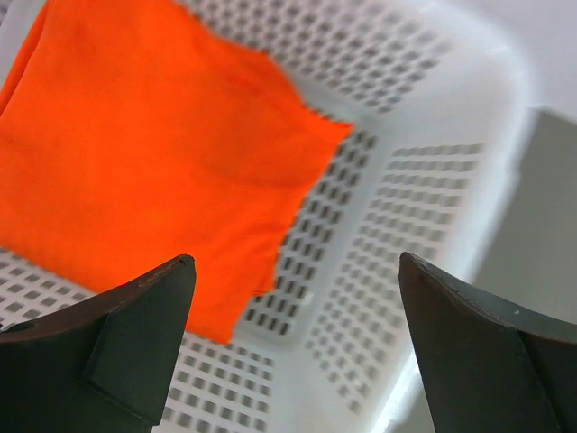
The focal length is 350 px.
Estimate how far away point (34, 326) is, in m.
0.07
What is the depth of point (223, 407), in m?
0.20
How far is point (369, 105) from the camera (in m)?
0.26
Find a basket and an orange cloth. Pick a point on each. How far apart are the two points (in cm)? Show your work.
Basket: pixel (434, 86), depth ~ 20.7 cm
Orange cloth: pixel (157, 142), depth ~ 24.3 cm
Difference in the image plane ~ 17.9 cm
Depth difference = 24.3 - 20.7 = 3.6 cm
Total distance = sqrt(difference in the image plane**2 + depth difference**2) = sqrt(17.9**2 + 3.6**2) = 18.3 cm
